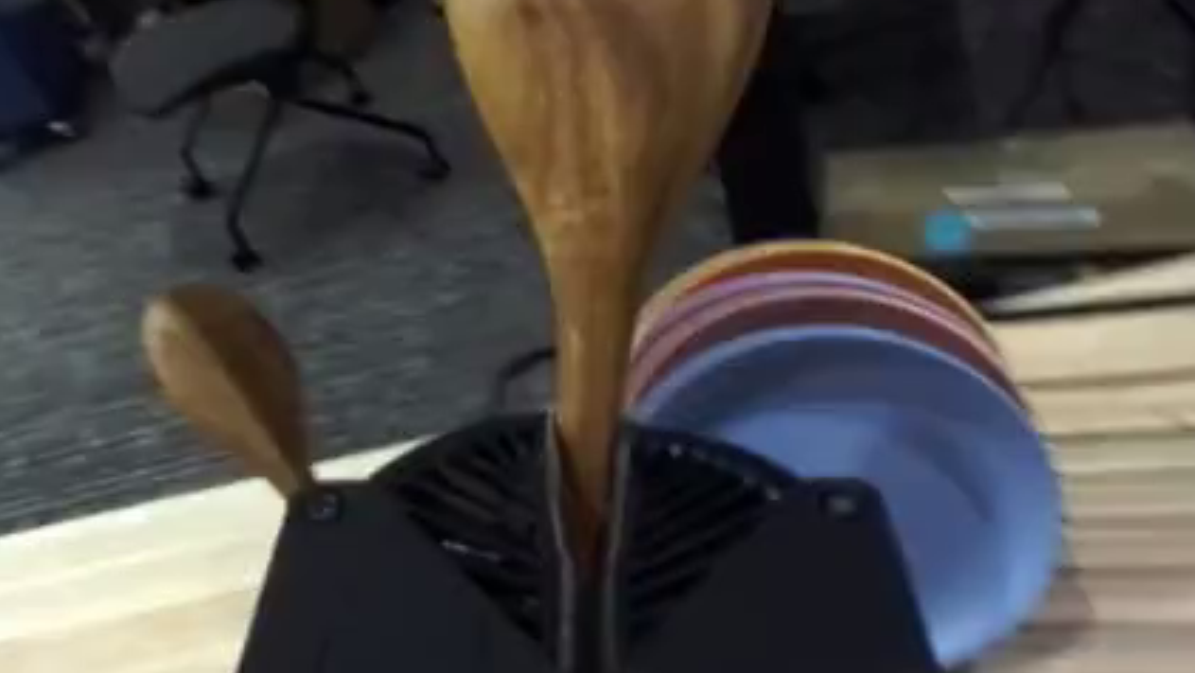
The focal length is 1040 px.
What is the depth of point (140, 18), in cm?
337.8
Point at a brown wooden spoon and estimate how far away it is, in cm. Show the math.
Location: (217, 353)
Opposite edges: (155, 298), (307, 451)
Size in the image = √((307 − 155)² + (451 − 298)²) = 216 px
True size ≈ 8.5 cm
Distance = focal length × true size / size in the image = 1040 × 8.5 / 216 = 40.9 cm
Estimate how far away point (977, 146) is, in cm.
195.3
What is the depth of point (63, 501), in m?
1.96
